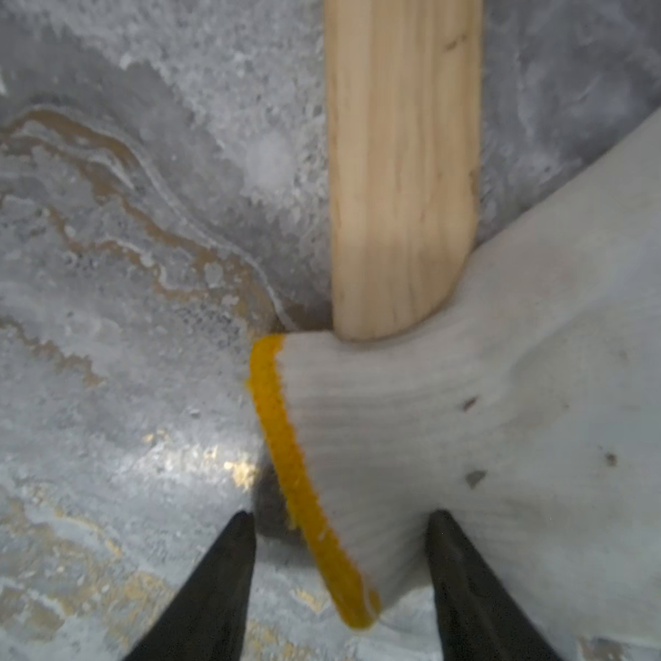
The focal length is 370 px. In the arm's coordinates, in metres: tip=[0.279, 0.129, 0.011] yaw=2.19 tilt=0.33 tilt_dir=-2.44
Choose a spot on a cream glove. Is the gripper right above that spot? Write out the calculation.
Cream glove: pixel (636, 400)
Where the gripper would land: (345, 534)
Offset right in the picture ~ 0.067 m
Offset up in the picture ~ 0.036 m
Picture right, in the arm's axes = (cos(yaw), sin(yaw)) = (cos(2.19), sin(2.19)) = (-0.580, 0.814)
Picture up, in the arm's axes = (-sin(yaw), cos(yaw)) = (-0.814, -0.580)
Move = offset right * picture right + offset up * picture up = 0.067 * (-0.580, 0.814) + 0.036 * (-0.814, -0.580) = (-0.068, 0.034) m
New position = tip + move = (0.279, 0.129) + (-0.068, 0.034) = (0.211, 0.163) m
Length of the move = sqrt((-0.068)**2 + 0.034**2) = 0.076 m
Lined up (within 0.02 m)? 0.076 >= 0.02, so no
